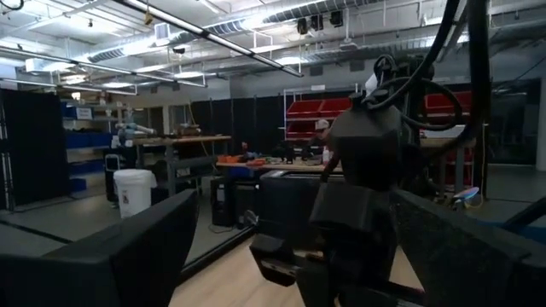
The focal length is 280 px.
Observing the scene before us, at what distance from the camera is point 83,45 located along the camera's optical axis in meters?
5.07

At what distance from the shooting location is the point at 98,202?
14.088 feet

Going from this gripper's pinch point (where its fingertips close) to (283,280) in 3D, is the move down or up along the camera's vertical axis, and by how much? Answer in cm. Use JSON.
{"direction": "down", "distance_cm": 10.1}

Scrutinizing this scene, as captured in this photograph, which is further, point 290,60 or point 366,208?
point 290,60

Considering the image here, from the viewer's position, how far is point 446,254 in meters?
0.08

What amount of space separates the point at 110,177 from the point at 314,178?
4039 mm

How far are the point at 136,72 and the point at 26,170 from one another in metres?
2.33

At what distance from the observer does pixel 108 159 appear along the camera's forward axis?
3795mm

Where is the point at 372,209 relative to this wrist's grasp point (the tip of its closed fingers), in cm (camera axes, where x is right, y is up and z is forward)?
(5.8, -1.8, 8.3)

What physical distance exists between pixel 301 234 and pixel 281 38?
4661 mm

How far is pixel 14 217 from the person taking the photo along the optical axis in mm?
3555

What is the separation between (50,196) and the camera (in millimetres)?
4285

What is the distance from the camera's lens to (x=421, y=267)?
89 millimetres

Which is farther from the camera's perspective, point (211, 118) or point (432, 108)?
point (211, 118)

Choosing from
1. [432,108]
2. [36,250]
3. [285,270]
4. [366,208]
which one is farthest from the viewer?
[432,108]

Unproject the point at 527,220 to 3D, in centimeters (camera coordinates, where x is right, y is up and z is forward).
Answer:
(49.6, -12.6, 53.6)

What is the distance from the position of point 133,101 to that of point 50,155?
5.316ft

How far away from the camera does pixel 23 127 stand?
4.03 meters

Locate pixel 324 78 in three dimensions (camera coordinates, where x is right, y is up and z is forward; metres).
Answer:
(0.859, 1.346, 4.765)

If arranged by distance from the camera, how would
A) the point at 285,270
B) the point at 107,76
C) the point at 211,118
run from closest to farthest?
the point at 285,270
the point at 211,118
the point at 107,76

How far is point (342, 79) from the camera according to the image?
15.321 ft

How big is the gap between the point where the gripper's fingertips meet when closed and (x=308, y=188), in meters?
0.49

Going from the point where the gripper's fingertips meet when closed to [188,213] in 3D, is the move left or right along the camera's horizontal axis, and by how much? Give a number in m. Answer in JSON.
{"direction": "left", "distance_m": 0.040}

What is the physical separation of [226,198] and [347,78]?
9.655ft

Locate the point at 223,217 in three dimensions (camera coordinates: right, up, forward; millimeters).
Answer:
(-577, -693, 3140)

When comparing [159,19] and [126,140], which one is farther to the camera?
[126,140]

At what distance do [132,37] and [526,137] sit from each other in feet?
21.77
